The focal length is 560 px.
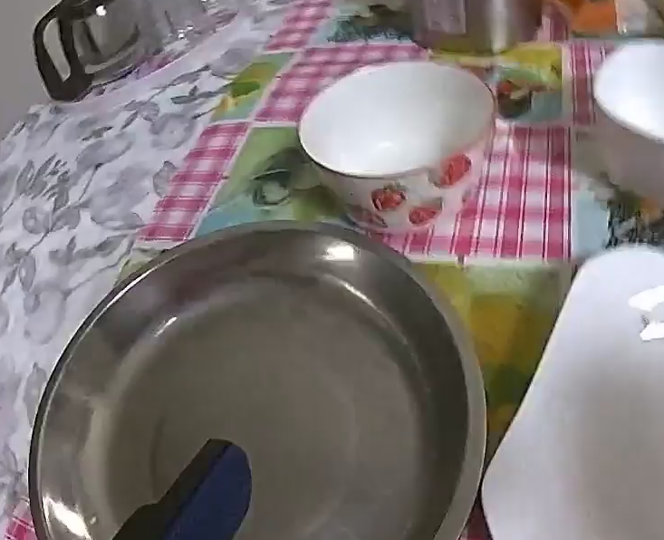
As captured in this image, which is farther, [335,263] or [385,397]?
[335,263]

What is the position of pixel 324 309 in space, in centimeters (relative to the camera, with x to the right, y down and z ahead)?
(-0.4, 2.2, 31.2)

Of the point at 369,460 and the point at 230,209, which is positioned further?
the point at 230,209

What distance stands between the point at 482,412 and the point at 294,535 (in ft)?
0.362

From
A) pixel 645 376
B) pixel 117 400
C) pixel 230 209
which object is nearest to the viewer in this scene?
pixel 645 376

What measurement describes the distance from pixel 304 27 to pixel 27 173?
1.379 ft

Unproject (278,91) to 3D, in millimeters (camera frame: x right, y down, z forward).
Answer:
(-58, -172, 526)

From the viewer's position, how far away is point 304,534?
0.246 m

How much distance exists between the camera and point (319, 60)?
0.547 m

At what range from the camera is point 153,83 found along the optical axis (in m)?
0.599

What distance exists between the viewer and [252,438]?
28.6cm

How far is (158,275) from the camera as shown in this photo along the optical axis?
0.324 m

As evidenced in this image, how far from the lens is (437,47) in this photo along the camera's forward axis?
47.1cm

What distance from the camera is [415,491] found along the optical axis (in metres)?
0.240

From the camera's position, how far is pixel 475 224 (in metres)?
0.347

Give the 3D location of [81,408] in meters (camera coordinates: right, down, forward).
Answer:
(-0.153, 0.077, 0.300)

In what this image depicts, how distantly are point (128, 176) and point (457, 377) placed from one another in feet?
1.423

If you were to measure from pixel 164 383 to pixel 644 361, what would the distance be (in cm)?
26.1

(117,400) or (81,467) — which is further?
(117,400)

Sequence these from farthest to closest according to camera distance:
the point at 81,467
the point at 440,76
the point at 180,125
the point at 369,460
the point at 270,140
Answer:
the point at 180,125 > the point at 270,140 > the point at 440,76 > the point at 81,467 > the point at 369,460

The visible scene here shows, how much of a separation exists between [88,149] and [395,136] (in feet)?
1.451

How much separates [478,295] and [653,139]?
0.444 feet

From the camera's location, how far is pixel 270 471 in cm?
27.3
